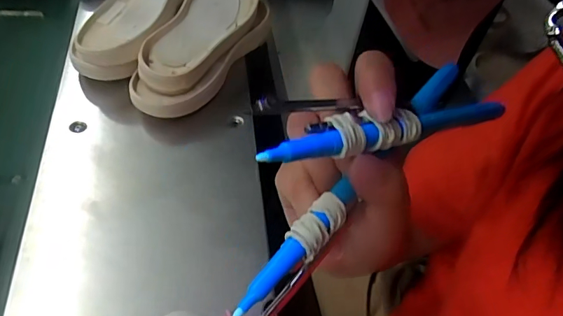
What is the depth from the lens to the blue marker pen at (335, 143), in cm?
19.5
